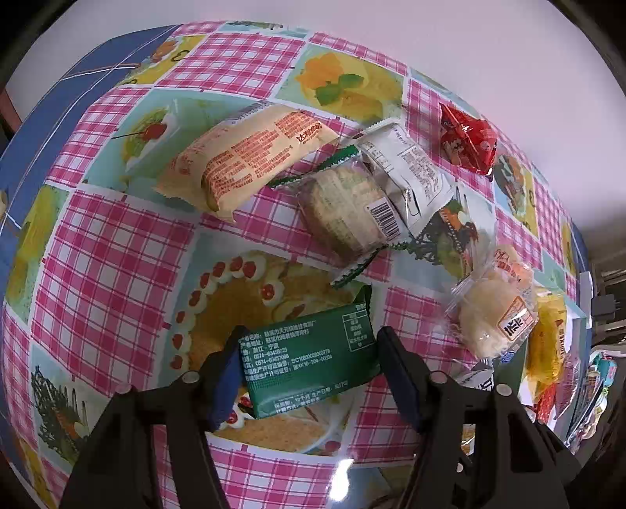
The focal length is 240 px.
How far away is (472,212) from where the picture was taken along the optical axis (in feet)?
0.606

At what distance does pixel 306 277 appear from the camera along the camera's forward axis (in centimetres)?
13.8

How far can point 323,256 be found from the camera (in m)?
0.143

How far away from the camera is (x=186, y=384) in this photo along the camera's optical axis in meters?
0.070

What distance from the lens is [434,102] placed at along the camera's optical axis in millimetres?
202

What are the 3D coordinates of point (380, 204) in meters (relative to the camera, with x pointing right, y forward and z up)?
(0.042, 0.138, 0.039)

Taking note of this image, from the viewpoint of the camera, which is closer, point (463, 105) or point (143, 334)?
point (143, 334)

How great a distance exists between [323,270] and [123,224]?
0.134 metres

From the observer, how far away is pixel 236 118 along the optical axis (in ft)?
0.362

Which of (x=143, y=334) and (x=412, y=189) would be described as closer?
(x=143, y=334)

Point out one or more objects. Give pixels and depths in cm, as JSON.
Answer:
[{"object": "white packet", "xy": [414, 168], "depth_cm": 15.3}, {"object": "barcoded pastry", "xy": [348, 208], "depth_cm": 13.0}, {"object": "red packet", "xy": [468, 136], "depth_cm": 14.9}, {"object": "cream packet", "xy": [250, 156], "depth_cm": 11.2}, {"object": "green snack packet", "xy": [309, 361], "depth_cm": 10.3}]

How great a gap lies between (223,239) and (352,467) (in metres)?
0.167

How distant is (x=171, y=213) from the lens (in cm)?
12.8

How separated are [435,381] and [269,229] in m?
0.116

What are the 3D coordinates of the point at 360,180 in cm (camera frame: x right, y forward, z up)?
(3.0, 13.7, 5.3)

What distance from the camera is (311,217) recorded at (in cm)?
13.0

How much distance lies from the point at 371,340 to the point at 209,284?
3.61 inches
